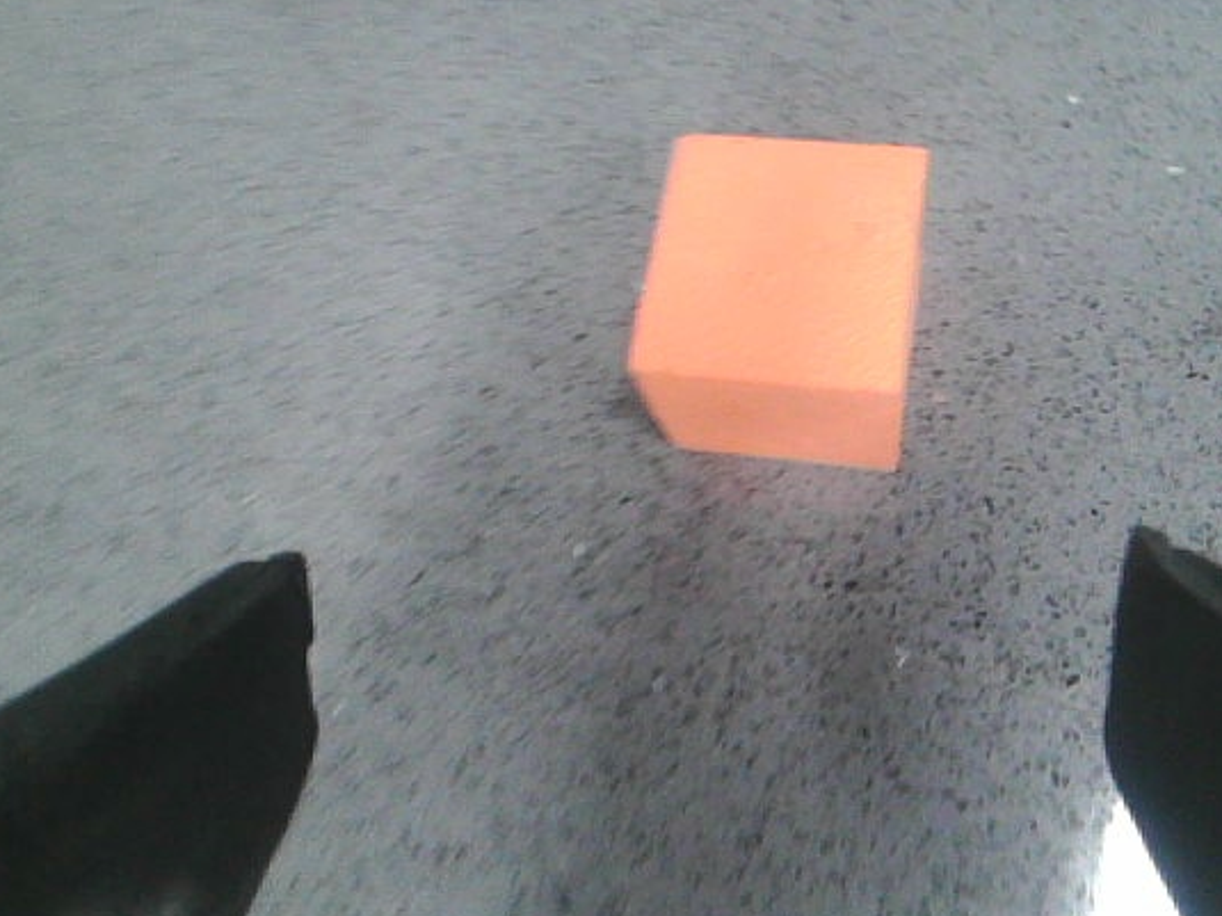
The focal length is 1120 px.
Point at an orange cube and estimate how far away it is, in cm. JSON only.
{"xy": [777, 309], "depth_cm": 24.5}
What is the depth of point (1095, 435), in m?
0.287
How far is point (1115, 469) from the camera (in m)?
0.283
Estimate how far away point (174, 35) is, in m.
0.382
